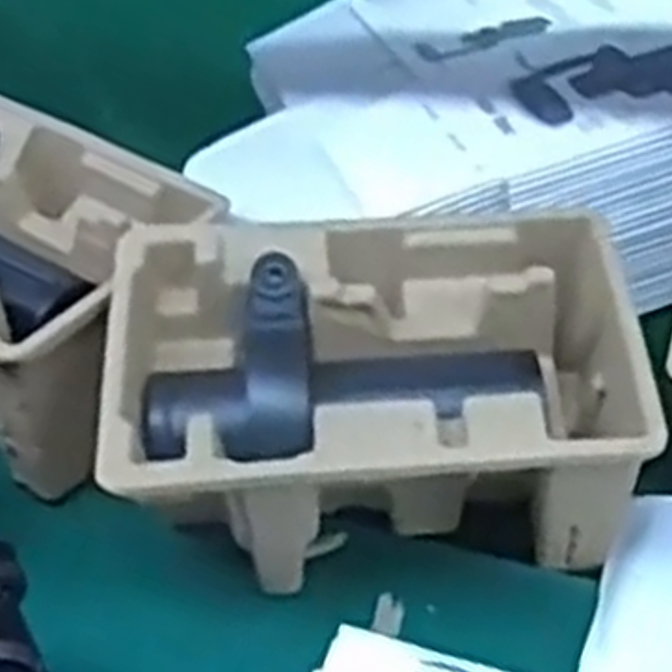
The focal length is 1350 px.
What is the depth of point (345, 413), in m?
0.554
